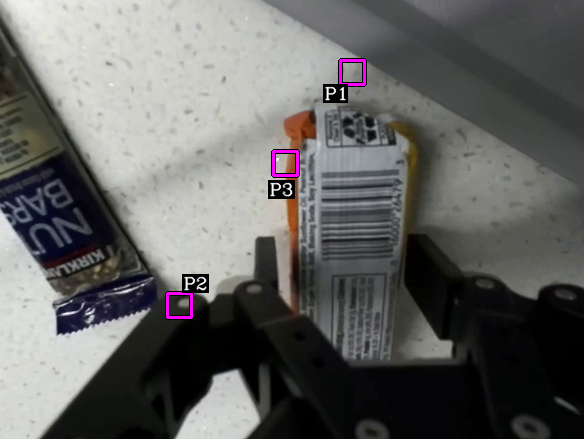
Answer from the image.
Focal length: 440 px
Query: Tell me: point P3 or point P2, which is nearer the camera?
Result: point P2
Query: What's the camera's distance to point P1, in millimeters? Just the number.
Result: 154
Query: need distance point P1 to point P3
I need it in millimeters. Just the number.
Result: 40
